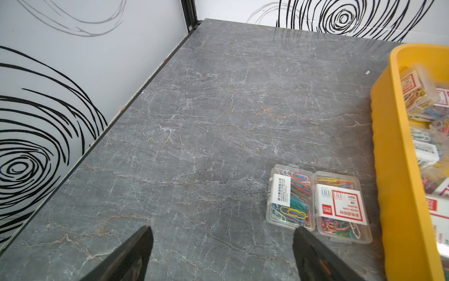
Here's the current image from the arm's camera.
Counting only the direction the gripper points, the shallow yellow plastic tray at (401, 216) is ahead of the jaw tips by 4.3 cm.
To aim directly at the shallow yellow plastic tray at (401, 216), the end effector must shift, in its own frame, down.
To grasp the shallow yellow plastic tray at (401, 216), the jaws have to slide right.
